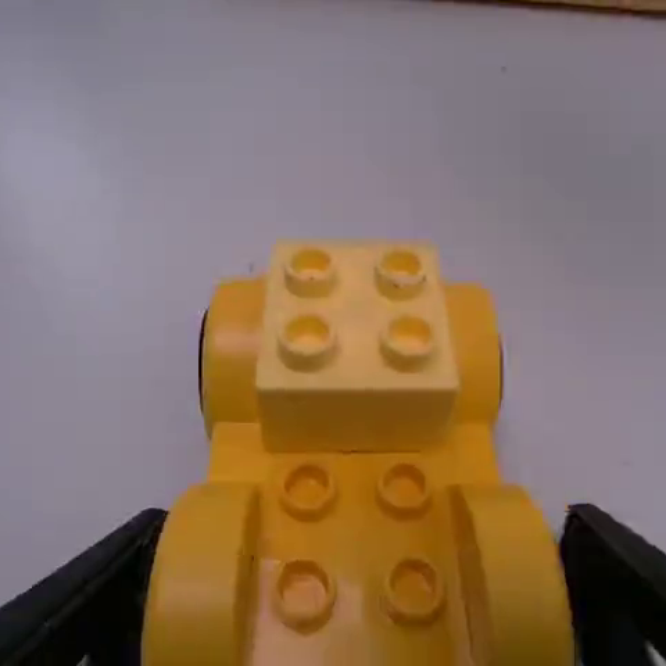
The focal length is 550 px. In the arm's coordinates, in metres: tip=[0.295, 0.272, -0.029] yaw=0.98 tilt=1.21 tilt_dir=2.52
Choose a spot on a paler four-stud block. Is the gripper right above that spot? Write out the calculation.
Paler four-stud block: at (358, 348)
Where the gripper would land: (370, 538)
Offset right in the image ≈ -0.003 m
Offset up in the image ≈ 0.021 m
Image right, in the arm's axes = (cos(yaw), sin(yaw)) = (cos(0.98), sin(0.98)) = (0.557, 0.830)
Image up, in the arm's axes = (-sin(yaw), cos(yaw)) = (-0.830, 0.557)
Move = offset right * image right + offset up * image up = -0.003 * (0.557, 0.830) + 0.021 * (-0.830, 0.557) = (-0.019, 0.009) m
New position = tip + move = (0.295, 0.272) + (-0.019, 0.009) = (0.276, 0.281) m
Length of the move = sqrt((-0.019)^2 + 0.009^2) = 0.021 m
Lined up (within 0.02 m)? 0.021 >= 0.02, so no
